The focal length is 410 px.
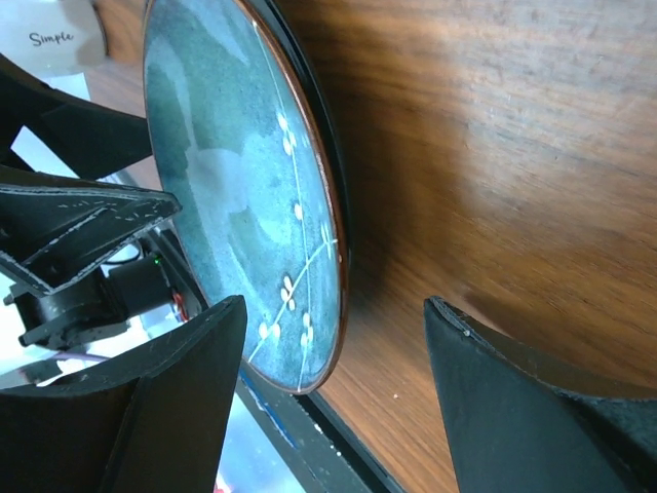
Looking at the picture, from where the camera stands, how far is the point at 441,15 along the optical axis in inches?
4.85

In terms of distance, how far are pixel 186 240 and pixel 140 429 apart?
0.802 feet

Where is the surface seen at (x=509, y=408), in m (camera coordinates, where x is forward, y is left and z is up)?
(0.075, -0.032, -0.029)

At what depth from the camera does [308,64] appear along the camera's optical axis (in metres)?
0.140

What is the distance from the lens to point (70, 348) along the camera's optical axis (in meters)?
0.410

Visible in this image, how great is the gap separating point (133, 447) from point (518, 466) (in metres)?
0.068

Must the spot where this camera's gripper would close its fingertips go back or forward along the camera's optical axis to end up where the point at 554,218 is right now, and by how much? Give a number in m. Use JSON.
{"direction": "back", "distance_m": 0.032}

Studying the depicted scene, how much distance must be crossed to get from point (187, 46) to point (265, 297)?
0.466ft

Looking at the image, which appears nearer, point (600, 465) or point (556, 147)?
point (600, 465)

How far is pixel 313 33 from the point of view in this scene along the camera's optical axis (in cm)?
17.0

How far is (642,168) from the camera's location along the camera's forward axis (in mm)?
97

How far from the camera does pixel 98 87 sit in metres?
0.507

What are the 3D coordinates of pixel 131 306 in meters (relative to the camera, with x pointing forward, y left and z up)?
(0.451, 0.230, -0.060)

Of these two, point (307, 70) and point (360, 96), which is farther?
point (360, 96)

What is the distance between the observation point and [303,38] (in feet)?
0.576

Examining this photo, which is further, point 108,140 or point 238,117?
point 108,140

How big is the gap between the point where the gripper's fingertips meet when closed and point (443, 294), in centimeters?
4.7

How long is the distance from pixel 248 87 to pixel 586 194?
14.5cm

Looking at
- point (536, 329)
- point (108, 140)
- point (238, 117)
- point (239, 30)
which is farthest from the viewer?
point (108, 140)

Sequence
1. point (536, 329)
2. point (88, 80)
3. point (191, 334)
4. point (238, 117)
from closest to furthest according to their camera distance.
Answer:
point (191, 334), point (536, 329), point (238, 117), point (88, 80)

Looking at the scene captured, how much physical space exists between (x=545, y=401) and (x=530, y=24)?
0.096 meters

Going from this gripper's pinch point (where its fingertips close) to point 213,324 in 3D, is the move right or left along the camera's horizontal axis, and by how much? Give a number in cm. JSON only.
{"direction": "left", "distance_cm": 3.3}

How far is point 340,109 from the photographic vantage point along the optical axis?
0.569 feet

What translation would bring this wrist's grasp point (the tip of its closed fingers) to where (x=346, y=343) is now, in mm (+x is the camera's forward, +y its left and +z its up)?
(88, -7, -35)

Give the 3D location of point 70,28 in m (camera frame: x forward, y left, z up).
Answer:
(0.377, 0.252, 0.212)

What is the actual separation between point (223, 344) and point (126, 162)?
0.737ft

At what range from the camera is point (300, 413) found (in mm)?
330
